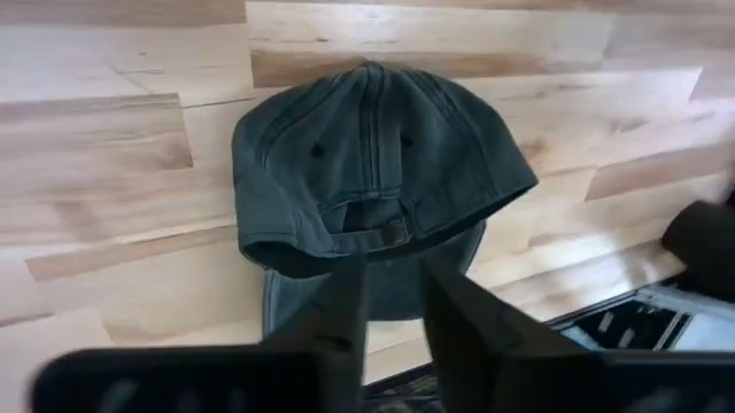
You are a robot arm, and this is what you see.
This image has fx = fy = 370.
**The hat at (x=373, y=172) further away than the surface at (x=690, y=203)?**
no

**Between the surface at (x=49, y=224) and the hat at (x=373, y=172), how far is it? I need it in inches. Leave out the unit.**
7.7

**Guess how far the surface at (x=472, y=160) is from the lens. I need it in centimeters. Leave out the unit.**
25.5

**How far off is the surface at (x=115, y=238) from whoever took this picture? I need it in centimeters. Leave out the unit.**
22.9

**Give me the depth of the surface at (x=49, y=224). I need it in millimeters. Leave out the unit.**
211

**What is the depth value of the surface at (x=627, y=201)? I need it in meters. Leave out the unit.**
0.427

